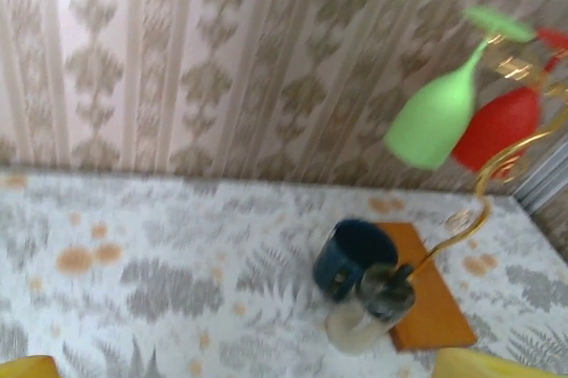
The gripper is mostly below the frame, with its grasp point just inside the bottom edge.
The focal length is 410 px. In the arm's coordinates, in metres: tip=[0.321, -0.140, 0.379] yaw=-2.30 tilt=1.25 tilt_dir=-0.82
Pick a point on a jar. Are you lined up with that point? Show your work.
Jar: at (382, 298)
Going straight down, the gripper lands: below the image
Offset right in the image: about 0.216 m
Offset up in the image: about 0.209 m
Image right, in the arm's axes = (cos(yaw), sin(yaw)) = (cos(-2.30), sin(-2.30)) = (-0.666, -0.746)
Image up, in the arm's axes = (-sin(yaw), cos(yaw)) = (0.746, -0.666)
Move = offset right * image right + offset up * image up = 0.216 * (-0.666, -0.746) + 0.209 * (0.746, -0.666) = (0.012, -0.300) m
Target = tip + move = (0.321, -0.140) + (0.012, -0.300) = (0.333, -0.440) m
Distance to move = sqrt(0.012^2 + (-0.300)^2) = 0.300 m
Lined up (within 0.02 m)? 0.300 >= 0.02, so no
